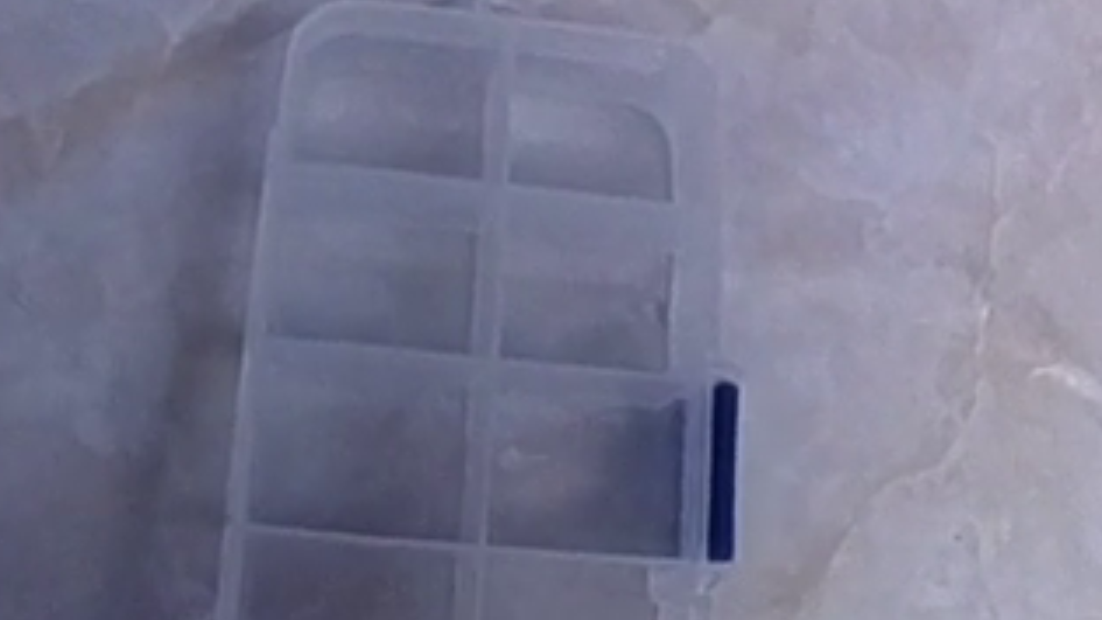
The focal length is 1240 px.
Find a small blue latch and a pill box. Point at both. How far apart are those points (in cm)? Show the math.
Small blue latch: at (718, 471), depth ≈ 17.0 cm
Pill box: at (467, 467), depth ≈ 18.2 cm
Difference in the image plane ≈ 3.5 cm
Depth difference = 18.2 - 17.0 = 1.2 cm
Distance = √(difference in the image plane² + depth difference²) = √(3.5² + 1.2²) = 3.7 cm
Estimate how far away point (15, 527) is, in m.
0.175
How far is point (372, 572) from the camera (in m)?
0.177
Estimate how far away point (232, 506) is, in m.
0.178
